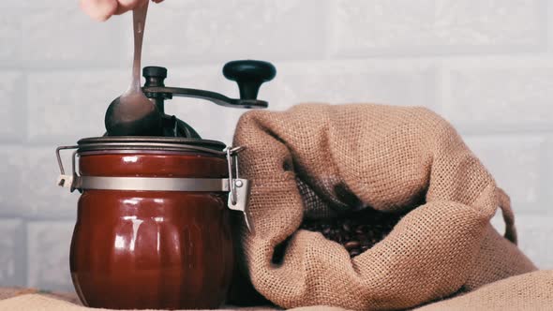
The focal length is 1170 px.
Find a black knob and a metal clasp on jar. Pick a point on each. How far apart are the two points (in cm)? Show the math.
Black knob: at (249, 76), depth ~ 82.2 cm
Metal clasp on jar: at (238, 186), depth ~ 73.2 cm
Difference across the image ~ 7.5 cm
Depth difference = 82.2 - 73.2 = 9.0 cm
Straight-line distance = sqrt(difference across the image**2 + depth difference**2) = sqrt(7.5**2 + 9.0**2) = 11.7 cm
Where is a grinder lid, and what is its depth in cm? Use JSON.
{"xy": [150, 143], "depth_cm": 70.8}
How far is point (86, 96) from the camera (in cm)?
104.0
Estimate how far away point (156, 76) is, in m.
0.774
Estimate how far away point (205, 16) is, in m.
1.029
